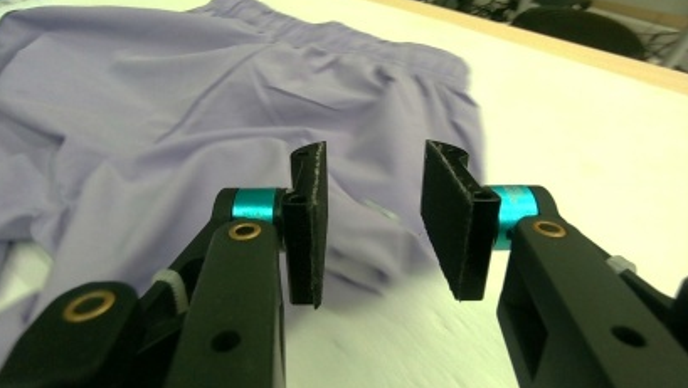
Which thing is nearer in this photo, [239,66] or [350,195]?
[350,195]

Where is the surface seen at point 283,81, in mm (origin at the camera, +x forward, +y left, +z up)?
(259, 43, 80)

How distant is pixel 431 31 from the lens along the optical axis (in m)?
0.354

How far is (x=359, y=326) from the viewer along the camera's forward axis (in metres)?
0.168

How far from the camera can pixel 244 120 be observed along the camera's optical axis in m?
0.246

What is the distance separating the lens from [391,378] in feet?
0.507

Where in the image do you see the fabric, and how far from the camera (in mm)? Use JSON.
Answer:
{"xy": [160, 118], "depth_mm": 246}

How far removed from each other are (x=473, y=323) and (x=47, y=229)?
22.0 centimetres

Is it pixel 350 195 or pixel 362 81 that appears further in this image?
pixel 362 81

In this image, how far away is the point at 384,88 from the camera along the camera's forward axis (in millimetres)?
252

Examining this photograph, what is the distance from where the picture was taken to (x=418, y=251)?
19.5cm

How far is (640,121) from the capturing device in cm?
27.1

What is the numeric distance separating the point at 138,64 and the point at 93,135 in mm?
73

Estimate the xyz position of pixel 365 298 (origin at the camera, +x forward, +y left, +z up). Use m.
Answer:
(0.177, -0.011, -0.050)

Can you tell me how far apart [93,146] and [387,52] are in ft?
0.721

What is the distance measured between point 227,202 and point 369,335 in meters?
0.108

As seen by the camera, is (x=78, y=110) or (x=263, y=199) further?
(x=78, y=110)

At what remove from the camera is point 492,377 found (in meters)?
0.156
